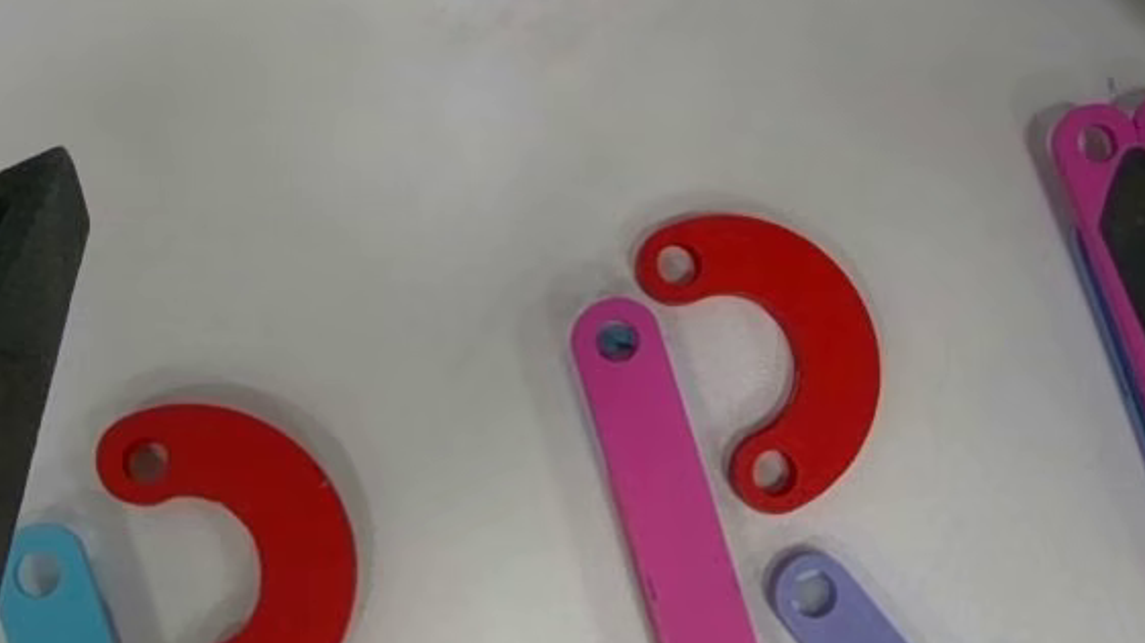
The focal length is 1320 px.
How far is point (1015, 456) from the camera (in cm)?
30.0
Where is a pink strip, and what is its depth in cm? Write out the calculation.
Location: (645, 437)
Edge pixels: (647, 616), (742, 587)
Span in the image = √((742 − 647)² + (616 − 587)²) = 99 px
Actual span ≈ 2.1 cm
Depth = focal length × actual span ÷ span in the image = 1320 × 2.1 ÷ 99 = 28.0 cm
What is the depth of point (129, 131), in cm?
30.3
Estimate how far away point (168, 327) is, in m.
0.294
